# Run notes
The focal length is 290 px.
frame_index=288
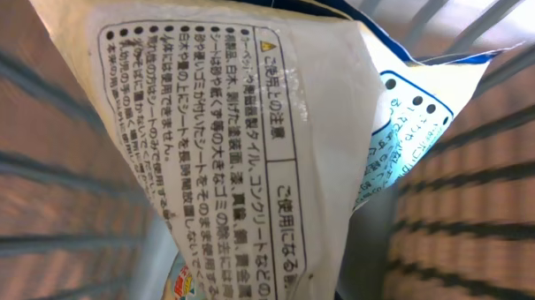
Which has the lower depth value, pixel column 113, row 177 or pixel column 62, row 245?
Closer: pixel column 62, row 245
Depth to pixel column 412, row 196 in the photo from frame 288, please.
Its depth is about 27.3 centimeters.
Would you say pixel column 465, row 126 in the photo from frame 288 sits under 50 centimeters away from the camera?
Yes.
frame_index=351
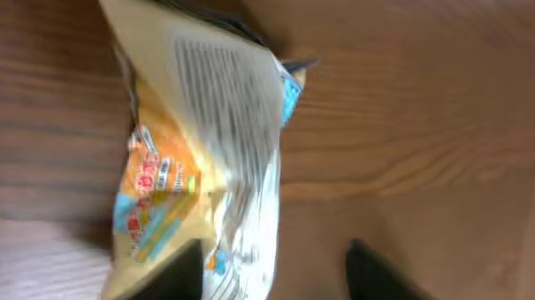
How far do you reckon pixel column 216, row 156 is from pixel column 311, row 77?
approx 14.1 centimeters
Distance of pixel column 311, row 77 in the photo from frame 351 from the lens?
Looks like 23.1 centimeters.
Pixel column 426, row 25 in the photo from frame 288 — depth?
It's about 19.0 centimeters away.
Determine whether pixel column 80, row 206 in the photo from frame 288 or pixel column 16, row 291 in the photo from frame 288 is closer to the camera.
Pixel column 16, row 291 in the photo from frame 288 is closer.
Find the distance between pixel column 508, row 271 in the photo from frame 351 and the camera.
55.0 centimeters.
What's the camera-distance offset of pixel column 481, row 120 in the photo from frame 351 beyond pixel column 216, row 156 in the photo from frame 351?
Pixel column 481, row 120 in the photo from frame 351 sits 27.9 centimeters further back.
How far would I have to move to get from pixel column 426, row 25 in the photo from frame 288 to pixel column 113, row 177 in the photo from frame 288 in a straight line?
It comes to 23.9 centimeters.
